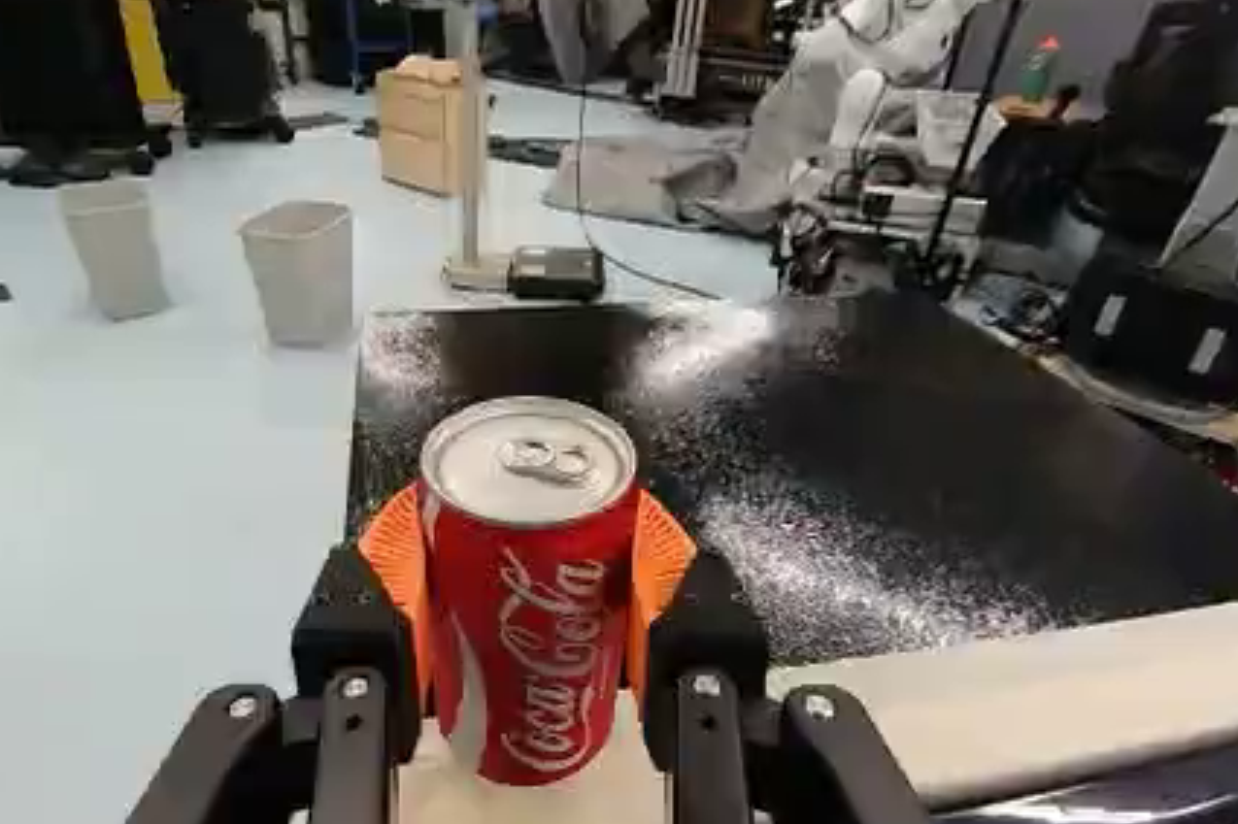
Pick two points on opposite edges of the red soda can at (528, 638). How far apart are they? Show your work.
True size ≈ 12.1 cm
Opposite edges: (528, 400), (528, 784)
Size in the image = 784 - 400 = 384 px
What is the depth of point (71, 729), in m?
1.054
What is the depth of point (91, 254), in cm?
216.1
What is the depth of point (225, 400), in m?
1.882
